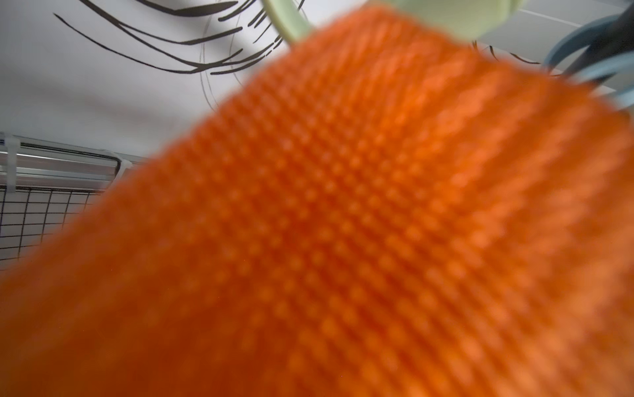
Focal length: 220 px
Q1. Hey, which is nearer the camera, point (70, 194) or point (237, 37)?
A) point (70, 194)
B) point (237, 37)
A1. A

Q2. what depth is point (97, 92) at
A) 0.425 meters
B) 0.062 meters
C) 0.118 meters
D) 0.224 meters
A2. D

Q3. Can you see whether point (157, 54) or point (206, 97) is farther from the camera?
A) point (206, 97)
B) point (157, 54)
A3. A

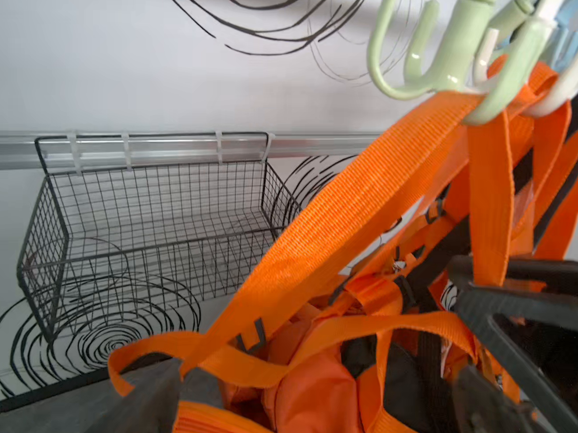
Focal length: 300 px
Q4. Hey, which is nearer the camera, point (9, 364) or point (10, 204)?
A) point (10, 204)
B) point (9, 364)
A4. A

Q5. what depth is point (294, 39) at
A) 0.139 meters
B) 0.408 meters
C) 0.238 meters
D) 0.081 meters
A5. B

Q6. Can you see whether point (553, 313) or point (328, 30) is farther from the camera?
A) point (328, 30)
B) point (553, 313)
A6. A

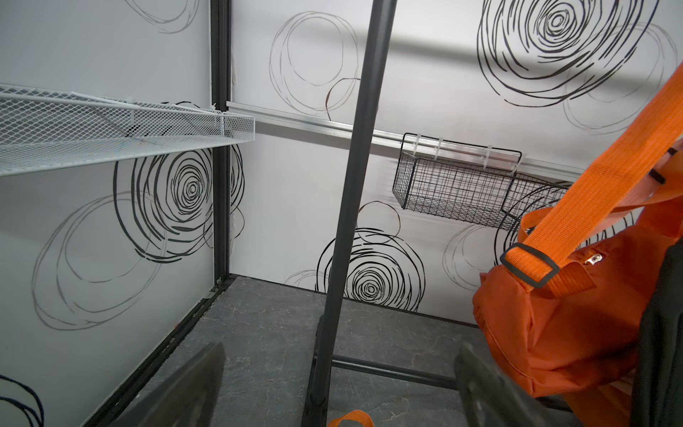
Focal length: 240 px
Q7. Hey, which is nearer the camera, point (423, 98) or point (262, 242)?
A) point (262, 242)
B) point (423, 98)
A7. B

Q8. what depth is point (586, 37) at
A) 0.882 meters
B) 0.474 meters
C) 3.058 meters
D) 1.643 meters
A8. B

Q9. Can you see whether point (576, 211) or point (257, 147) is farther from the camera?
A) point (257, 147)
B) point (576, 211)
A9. A

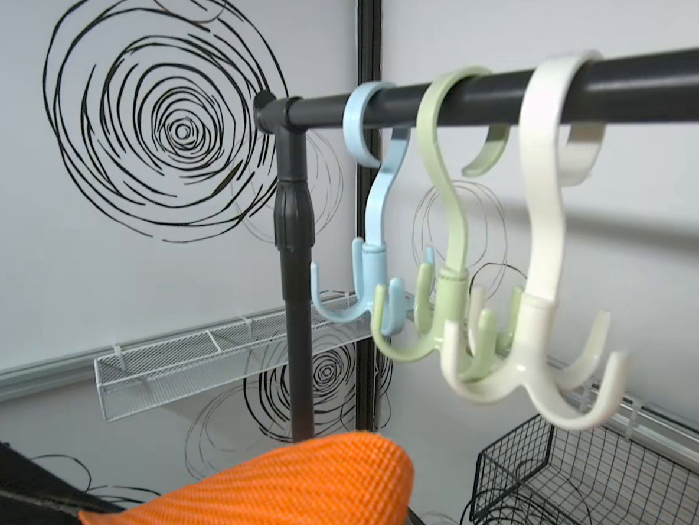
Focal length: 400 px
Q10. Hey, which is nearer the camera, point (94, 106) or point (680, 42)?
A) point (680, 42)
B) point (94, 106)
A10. A

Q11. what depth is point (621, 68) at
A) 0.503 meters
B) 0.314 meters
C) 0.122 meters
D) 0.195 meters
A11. C

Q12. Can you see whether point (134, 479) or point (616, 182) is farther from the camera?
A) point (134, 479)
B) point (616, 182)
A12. A

